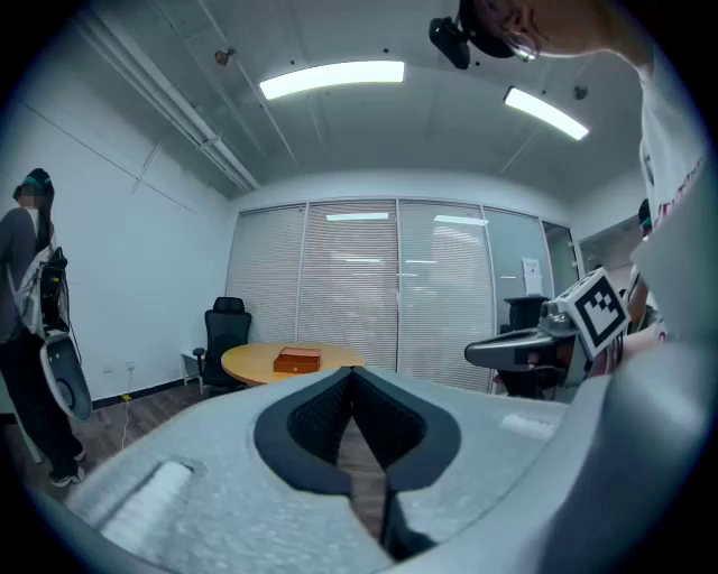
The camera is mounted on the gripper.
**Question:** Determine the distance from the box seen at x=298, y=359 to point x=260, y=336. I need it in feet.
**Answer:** approx 3.9 feet

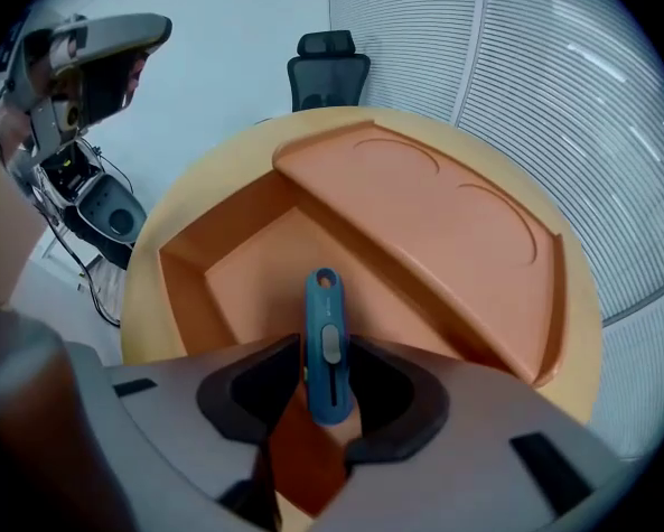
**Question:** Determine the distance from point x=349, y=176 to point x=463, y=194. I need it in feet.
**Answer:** approx 0.3 feet

